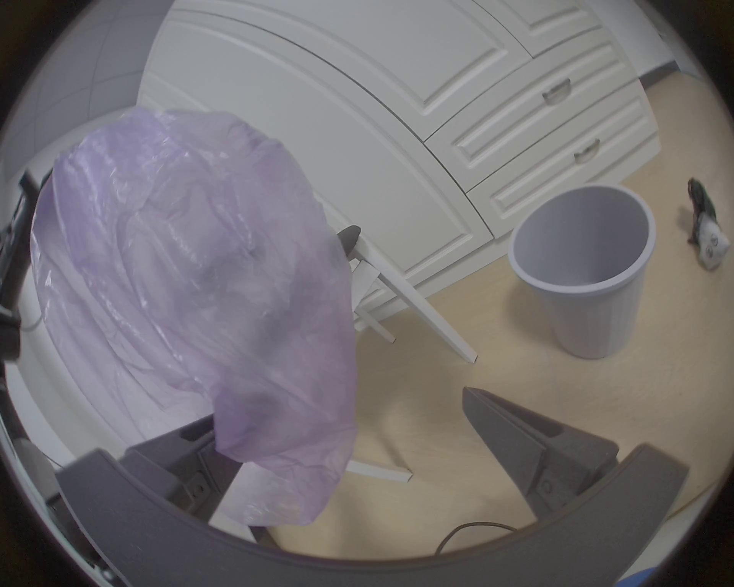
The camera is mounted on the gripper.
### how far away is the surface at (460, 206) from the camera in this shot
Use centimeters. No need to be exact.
52

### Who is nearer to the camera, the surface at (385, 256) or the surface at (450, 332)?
surface at (450, 332)

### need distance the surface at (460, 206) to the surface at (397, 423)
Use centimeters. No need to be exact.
66

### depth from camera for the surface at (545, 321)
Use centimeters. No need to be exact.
36

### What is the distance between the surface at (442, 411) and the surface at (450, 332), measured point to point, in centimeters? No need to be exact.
21

